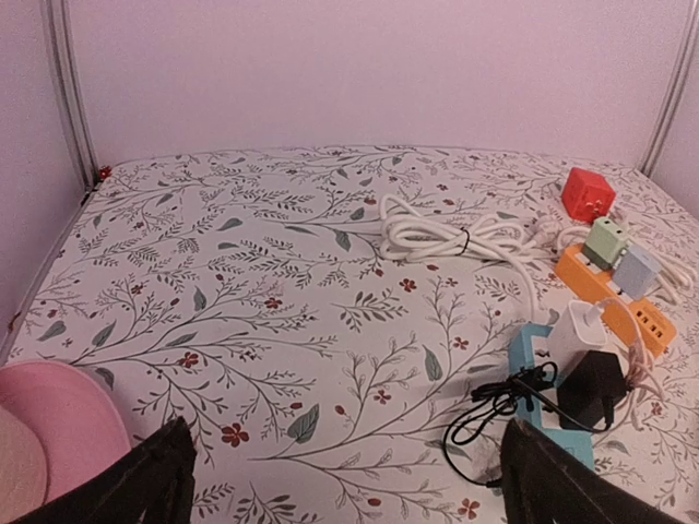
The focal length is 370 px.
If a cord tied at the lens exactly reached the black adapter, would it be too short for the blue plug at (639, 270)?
yes
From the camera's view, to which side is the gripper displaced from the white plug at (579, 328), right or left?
left
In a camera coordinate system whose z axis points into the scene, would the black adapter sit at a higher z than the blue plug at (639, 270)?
no
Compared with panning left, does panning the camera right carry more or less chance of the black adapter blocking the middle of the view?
more
